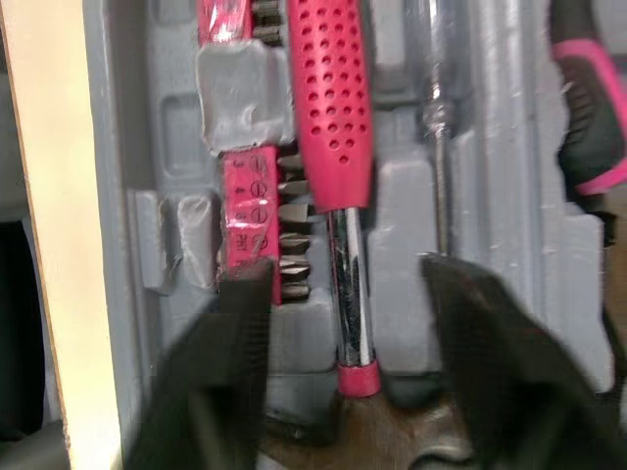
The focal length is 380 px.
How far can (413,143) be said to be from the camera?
11.6cm

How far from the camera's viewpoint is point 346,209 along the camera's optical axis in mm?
114

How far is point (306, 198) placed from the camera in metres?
0.121

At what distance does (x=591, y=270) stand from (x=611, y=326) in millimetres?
17

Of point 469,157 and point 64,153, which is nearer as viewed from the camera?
point 469,157

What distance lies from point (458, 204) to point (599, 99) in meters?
0.047

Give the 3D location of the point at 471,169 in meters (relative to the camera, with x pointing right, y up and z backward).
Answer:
(0.045, 0.019, -0.110)

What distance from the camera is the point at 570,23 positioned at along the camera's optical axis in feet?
0.348

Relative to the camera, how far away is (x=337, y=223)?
114 mm

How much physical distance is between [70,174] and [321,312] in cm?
10.1

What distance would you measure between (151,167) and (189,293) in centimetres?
4.3

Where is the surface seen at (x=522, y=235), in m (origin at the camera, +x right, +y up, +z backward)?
(0.060, 0.000, -0.109)

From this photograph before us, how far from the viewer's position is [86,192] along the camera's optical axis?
0.135 metres

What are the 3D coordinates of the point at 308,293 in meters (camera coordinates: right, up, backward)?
(-0.002, -0.018, -0.118)

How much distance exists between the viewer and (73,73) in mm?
134

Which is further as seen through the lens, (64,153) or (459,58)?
(64,153)

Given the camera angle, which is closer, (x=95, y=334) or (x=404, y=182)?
(x=404, y=182)

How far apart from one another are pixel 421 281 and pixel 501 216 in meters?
0.029

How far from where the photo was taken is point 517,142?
10.8 centimetres

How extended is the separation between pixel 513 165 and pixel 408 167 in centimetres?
2.9

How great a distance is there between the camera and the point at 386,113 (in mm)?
118
